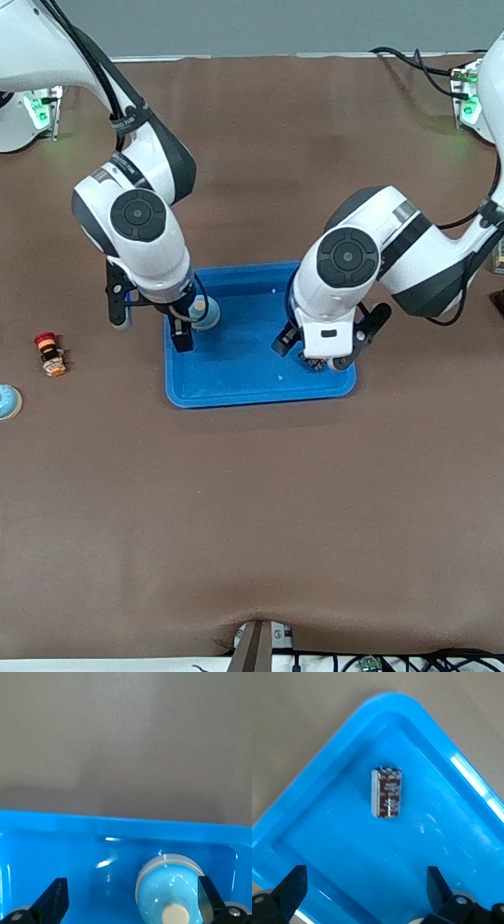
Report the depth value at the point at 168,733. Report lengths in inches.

7.2 inches

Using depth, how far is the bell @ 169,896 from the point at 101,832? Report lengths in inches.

2.8 inches

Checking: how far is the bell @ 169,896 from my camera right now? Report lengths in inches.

6.3 inches

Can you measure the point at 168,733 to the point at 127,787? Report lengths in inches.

2.3 inches

